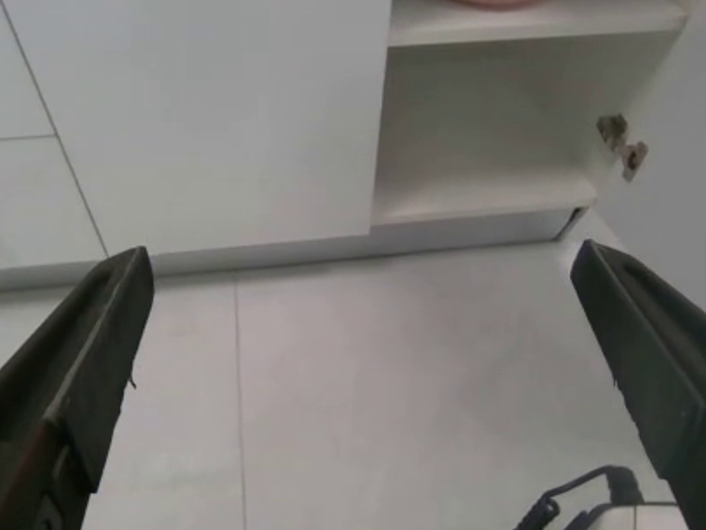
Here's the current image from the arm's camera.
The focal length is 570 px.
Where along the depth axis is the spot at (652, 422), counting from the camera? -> Approximately 100 mm.
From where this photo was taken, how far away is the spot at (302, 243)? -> Approximately 938 mm.
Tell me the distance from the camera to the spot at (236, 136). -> Approximately 713 mm.
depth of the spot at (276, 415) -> Approximately 793 mm.
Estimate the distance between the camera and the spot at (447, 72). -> Approximately 1157 mm.
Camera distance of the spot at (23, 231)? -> Approximately 760 mm.
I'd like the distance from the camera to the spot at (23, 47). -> Approximately 582 mm.
